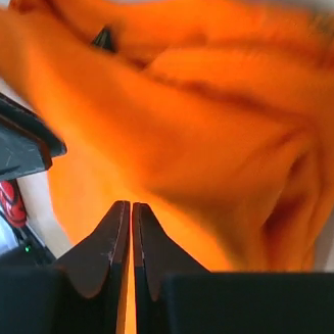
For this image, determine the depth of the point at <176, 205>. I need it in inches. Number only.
5.0

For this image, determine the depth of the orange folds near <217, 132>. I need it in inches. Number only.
4.9

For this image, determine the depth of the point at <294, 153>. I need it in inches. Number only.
4.5

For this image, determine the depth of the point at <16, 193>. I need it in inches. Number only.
21.5

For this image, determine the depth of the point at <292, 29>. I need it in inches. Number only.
4.4

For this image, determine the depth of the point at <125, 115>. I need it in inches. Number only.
5.7

